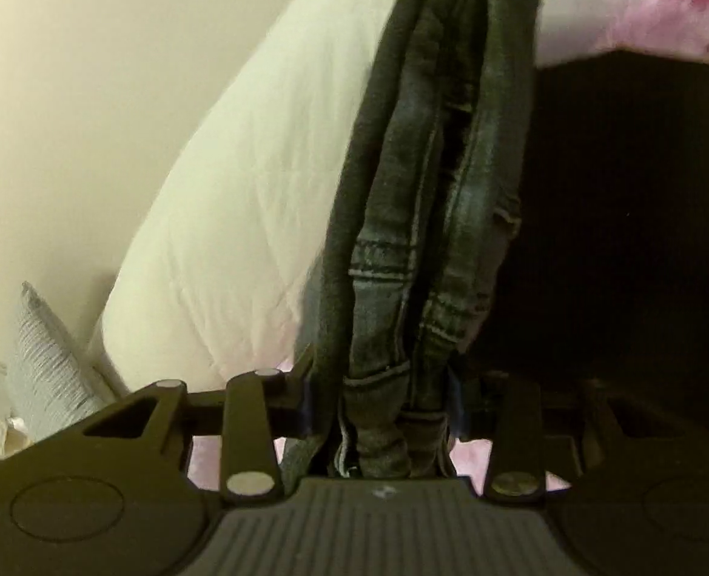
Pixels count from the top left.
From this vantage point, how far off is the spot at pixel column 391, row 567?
4.9 cm, roughly.

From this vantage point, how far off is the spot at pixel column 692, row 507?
4.6 cm, roughly.

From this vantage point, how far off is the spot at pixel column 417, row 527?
5.6 cm, roughly.

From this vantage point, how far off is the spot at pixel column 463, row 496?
6.2 cm, roughly.

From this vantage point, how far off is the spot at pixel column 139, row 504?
5.4 cm, roughly.

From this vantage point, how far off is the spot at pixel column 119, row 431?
8.2 cm, roughly.

